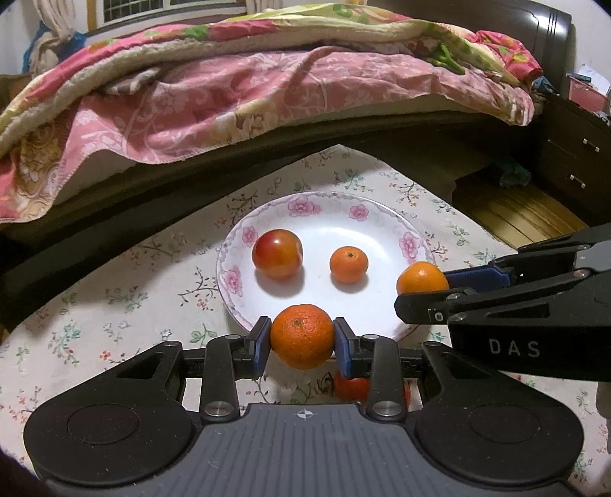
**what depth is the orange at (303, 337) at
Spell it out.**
one hundred thirty-three millimetres

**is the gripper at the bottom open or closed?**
partly open, around an orange

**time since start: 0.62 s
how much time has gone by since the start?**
0.62 s

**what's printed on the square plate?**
the plate is round, with pink flowers

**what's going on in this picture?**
a black gripper has an orange between its fingers above a floral cloth, with a plate of small round fruit, a second gripper reaching in from the right, and a bed behind.

